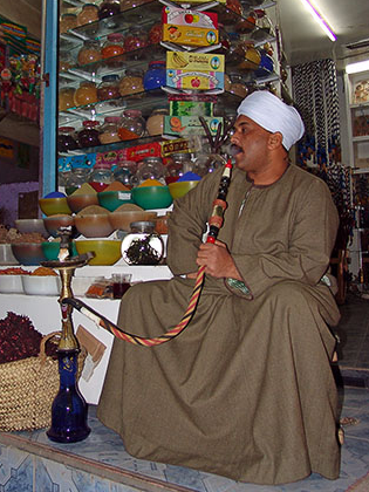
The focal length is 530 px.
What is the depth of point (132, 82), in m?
4.121
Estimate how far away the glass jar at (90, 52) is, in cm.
444.9
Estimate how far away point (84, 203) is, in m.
3.368
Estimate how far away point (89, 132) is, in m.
4.234
